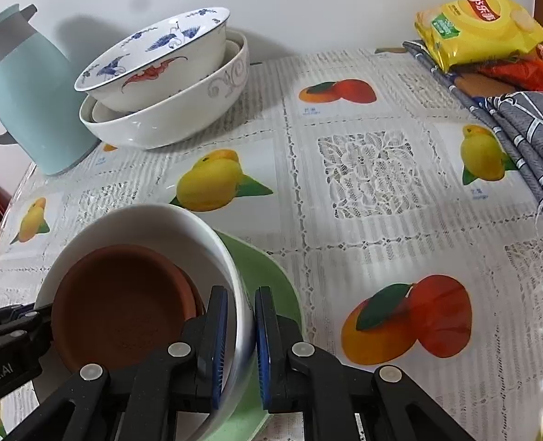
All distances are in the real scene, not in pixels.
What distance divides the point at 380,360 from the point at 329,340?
0.106 ft

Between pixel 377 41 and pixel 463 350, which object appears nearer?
pixel 463 350

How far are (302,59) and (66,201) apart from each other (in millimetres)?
347

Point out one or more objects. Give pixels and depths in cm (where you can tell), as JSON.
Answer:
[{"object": "brown bowl", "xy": [123, 305], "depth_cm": 12.1}, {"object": "green plate", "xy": [262, 272]}]

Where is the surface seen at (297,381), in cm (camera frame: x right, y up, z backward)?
(0.8, -4.5, -7.0)

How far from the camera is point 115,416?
5.6cm

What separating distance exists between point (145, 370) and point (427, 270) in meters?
0.164

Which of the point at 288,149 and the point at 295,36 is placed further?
the point at 295,36

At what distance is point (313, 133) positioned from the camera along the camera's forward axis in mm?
242

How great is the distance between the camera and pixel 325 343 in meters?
0.148

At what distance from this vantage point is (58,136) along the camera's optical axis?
269 millimetres

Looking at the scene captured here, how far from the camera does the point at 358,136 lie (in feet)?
0.760

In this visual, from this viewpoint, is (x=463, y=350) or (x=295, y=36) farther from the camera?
(x=295, y=36)

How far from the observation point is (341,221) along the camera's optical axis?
0.190 meters

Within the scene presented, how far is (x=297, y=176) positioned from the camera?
217mm

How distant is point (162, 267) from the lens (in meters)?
0.121

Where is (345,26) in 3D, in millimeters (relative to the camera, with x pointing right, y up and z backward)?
(112, 272, -326)

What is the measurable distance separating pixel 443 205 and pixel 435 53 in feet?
0.685
